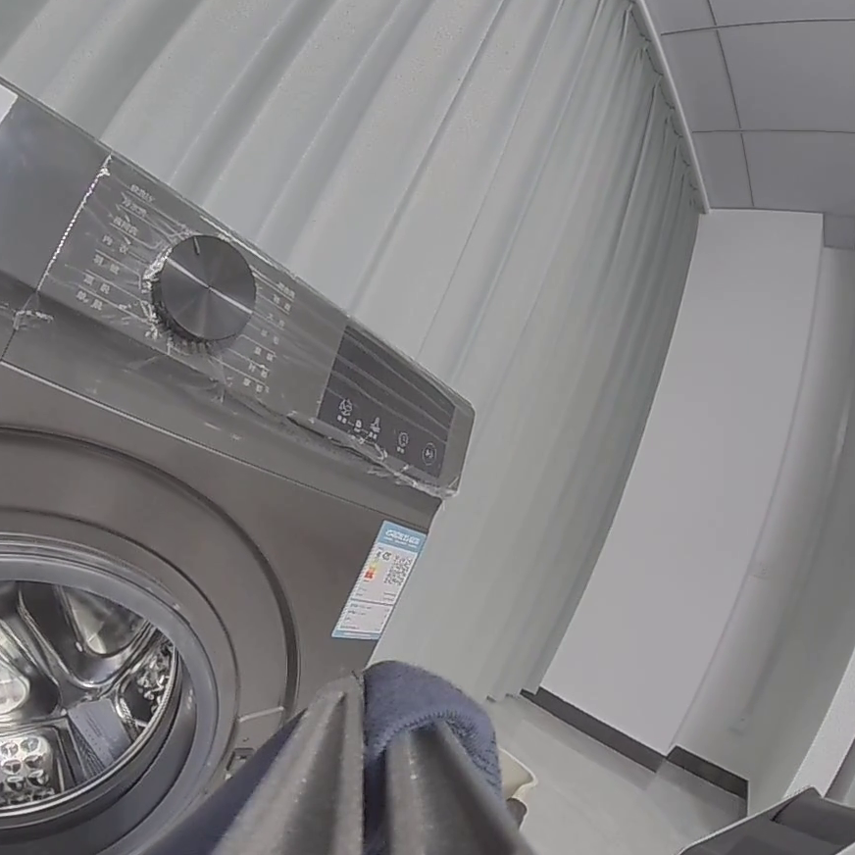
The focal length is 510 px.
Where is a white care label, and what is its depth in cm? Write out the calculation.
Location: (398, 545)
Opposite edges: (354, 639), (405, 527)
Apparent size = √((405 - 354)² + (639 - 527)²) = 123 px
Actual size ≈ 11.2 cm
Distance = focal length × actual size / apparent size = 510 × 11.2 / 123 = 46.4 cm
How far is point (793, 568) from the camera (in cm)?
186.9
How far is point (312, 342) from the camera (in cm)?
34.2
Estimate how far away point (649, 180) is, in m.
1.98
